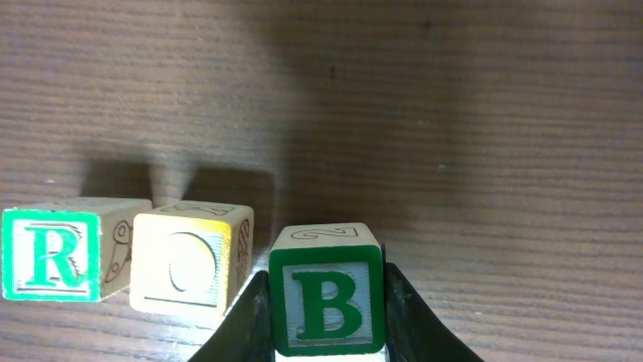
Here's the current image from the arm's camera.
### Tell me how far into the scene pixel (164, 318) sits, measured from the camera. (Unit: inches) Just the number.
5.0

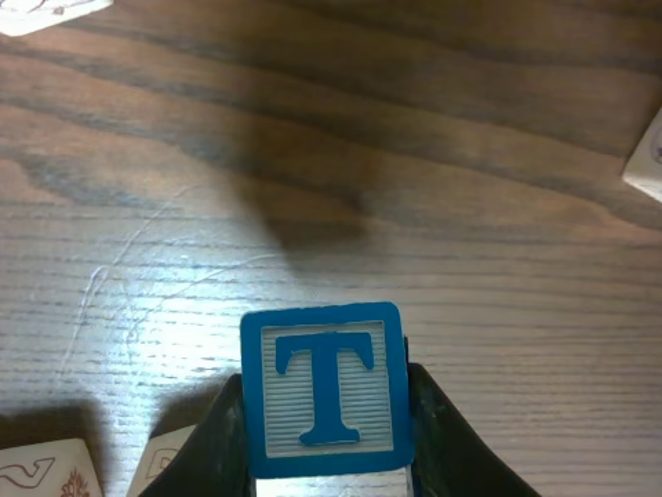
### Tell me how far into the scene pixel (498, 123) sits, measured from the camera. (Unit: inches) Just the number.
5.3

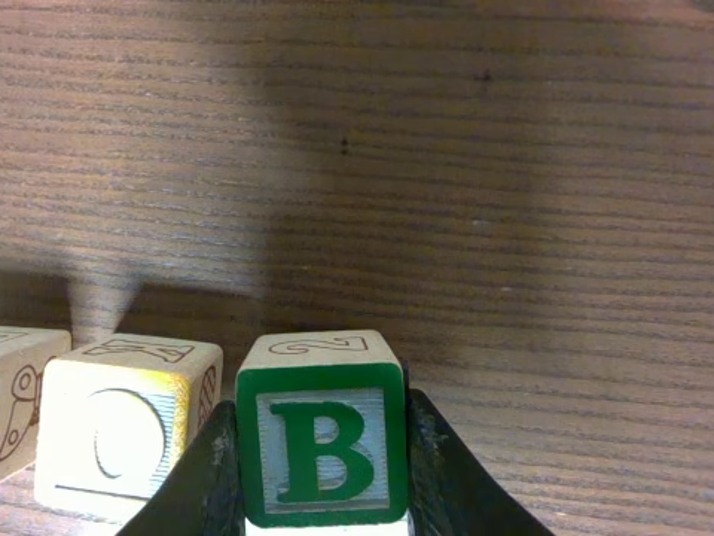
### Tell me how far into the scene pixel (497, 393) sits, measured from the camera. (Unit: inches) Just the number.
4.9

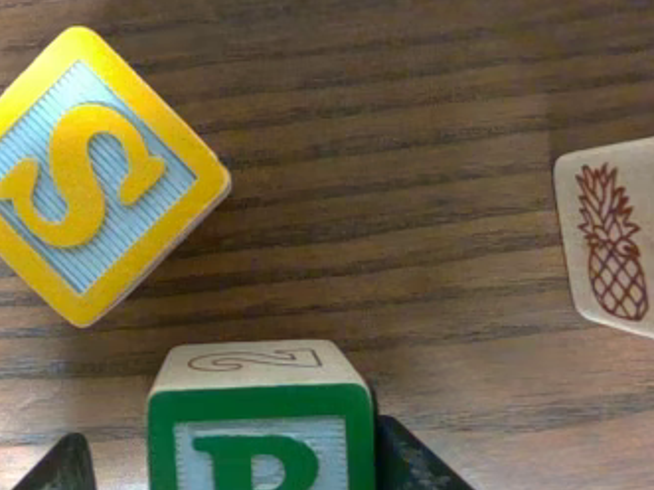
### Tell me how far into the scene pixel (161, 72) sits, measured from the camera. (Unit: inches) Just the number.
4.3

